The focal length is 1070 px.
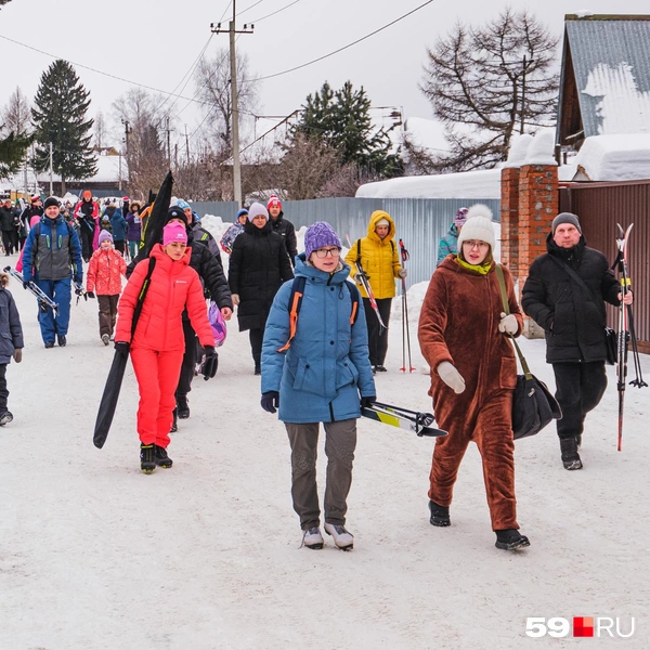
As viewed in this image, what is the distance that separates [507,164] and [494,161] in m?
30.1

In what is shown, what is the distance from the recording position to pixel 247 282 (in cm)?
1183

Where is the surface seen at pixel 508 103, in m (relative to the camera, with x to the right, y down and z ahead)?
(7.49, -9.03, 43.75)

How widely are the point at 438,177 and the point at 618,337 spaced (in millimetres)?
17860

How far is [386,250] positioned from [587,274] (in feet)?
14.9

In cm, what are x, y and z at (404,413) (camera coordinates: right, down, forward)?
(40, 45, 546)

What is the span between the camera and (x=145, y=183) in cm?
5219

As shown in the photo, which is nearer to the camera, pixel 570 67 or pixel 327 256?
pixel 327 256

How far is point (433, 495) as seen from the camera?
6102mm

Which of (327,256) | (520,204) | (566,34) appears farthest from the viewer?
(566,34)

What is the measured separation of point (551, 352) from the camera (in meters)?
7.60

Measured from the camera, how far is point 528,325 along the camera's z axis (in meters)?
13.8

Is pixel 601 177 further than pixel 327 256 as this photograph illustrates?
Yes

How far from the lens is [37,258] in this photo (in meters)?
14.4

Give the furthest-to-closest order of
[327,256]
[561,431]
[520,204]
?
1. [520,204]
2. [561,431]
3. [327,256]

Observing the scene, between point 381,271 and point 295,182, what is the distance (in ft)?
113

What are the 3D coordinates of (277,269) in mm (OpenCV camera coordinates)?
(-524, -620, 11922)

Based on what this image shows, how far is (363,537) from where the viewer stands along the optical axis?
5.93m

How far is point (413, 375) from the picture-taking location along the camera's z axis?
1185 cm

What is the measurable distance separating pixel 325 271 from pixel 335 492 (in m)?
1.18

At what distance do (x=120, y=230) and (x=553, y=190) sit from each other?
15946 mm

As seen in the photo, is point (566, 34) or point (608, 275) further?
point (566, 34)

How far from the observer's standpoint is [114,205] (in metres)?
27.0
